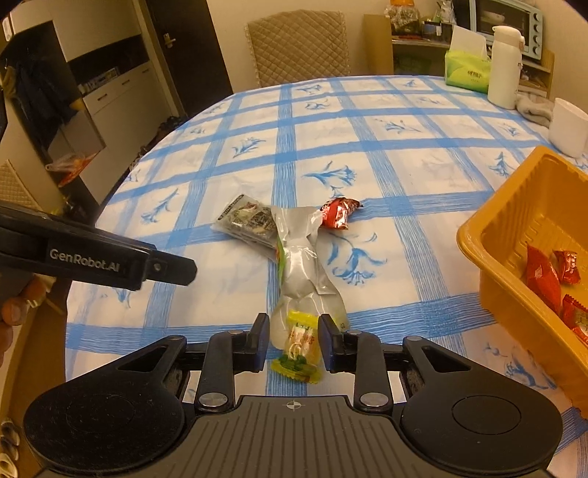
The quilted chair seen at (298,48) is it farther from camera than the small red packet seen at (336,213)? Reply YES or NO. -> YES.
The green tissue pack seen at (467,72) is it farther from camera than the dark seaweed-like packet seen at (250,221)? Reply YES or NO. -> YES.
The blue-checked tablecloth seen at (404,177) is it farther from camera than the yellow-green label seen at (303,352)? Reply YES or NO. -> YES.
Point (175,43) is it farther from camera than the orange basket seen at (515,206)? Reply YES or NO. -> YES.
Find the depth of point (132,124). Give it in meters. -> 2.027 m.
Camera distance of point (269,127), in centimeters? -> 41.1 cm.
